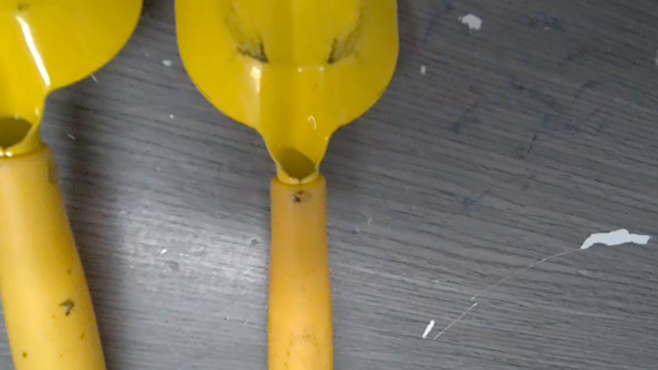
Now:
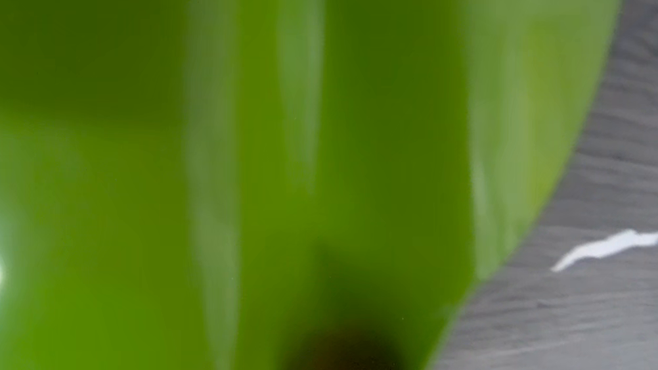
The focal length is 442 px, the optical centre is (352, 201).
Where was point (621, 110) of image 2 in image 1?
[593, 156]
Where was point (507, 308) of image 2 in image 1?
[560, 271]
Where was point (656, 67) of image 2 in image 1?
[603, 138]
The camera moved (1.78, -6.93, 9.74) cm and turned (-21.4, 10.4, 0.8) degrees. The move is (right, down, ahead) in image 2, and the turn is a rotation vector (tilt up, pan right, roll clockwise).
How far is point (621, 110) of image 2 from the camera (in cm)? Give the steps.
Match in image 1: (593, 156)
Lens distortion: small
With the camera's turn undone = (593, 156) rotated by (21.4, -10.4, -0.8) degrees = (515, -18)
Parallax in y = -18 - 110 = -128 px
Pixels from centre = -18 - 201 = -219 px
Depth = (focal length * move down - pixels from centre * move ahead) / parallax = (442 * (-6.93) - (-219) * 9.74) / (-128) = (-3063.06 - (-2133.06)) / (-128) = -930 / (-128) = 7.3 cm
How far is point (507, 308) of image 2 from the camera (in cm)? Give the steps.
Match in image 1: (560, 271)
Lens distortion: small, but non-square pixels can throw off triangulation
Estimated depth ≈ 10.1 cm
